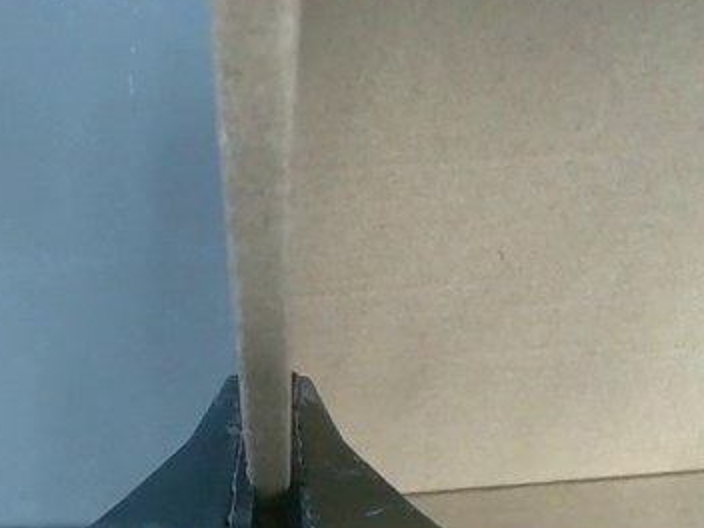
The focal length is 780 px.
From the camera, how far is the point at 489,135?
137 mm

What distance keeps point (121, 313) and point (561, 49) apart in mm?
157

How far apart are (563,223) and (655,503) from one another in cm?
10.1

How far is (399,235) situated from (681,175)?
5.2 cm

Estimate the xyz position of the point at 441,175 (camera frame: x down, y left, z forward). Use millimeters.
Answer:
(-15, -15, 140)

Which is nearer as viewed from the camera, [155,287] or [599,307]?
[599,307]

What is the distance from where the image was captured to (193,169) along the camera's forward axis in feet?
0.834

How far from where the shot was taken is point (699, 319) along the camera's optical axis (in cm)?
17.4

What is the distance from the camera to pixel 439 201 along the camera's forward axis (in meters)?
0.143

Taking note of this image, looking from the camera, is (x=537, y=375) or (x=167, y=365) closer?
(x=537, y=375)

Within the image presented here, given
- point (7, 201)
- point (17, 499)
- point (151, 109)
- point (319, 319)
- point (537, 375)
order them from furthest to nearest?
point (151, 109) > point (7, 201) > point (17, 499) > point (537, 375) > point (319, 319)

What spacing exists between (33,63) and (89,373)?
10.4 centimetres

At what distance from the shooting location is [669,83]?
13.6cm

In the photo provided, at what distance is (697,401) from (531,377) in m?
0.045

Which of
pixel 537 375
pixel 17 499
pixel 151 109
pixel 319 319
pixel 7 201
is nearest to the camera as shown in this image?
pixel 319 319

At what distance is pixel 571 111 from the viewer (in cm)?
13.7

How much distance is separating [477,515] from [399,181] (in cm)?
10.6

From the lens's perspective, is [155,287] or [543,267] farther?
[155,287]

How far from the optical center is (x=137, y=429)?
22.9 centimetres

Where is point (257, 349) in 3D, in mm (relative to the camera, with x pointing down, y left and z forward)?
(8, 9, 75)

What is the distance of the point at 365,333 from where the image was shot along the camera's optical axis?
6.35 inches

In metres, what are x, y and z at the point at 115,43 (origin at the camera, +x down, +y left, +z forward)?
(-0.074, 0.080, 0.257)

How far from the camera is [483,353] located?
0.561 ft
